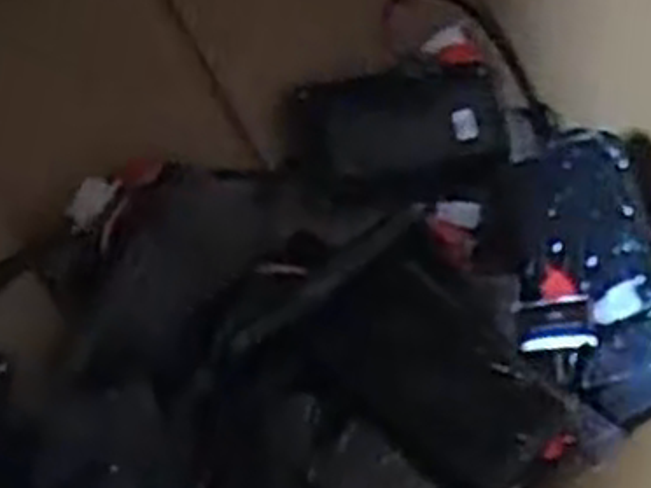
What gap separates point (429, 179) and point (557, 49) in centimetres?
17.8

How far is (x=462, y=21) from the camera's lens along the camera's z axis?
1.01 meters

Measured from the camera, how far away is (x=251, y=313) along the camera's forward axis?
2.902ft

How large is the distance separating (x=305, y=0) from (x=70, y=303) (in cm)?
33.6

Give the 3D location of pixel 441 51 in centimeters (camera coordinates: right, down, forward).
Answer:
(8.8, -14.6, 99.4)

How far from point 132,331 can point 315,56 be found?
1.114 feet

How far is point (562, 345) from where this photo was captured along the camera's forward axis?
0.85 metres

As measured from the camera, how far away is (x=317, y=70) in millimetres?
1120

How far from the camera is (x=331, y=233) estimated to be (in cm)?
95.2

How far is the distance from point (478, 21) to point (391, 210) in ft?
0.57

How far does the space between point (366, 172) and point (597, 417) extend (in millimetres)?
250

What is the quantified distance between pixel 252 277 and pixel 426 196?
0.15 meters

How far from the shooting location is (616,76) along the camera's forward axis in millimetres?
1061

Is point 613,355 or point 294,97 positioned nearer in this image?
point 613,355

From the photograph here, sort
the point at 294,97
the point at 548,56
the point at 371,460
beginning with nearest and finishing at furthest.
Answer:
the point at 371,460 < the point at 294,97 < the point at 548,56

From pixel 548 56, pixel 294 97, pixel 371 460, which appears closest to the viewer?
pixel 371 460

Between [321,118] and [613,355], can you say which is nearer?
[613,355]

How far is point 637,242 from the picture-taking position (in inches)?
33.99

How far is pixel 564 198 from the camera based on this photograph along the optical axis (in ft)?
2.93

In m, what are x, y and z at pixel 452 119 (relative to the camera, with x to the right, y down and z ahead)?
(0.095, -0.093, 0.975)

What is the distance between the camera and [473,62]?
1.00 meters

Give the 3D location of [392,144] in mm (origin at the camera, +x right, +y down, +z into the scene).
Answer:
(50, -73, 963)

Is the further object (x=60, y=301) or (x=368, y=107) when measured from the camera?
(x=368, y=107)
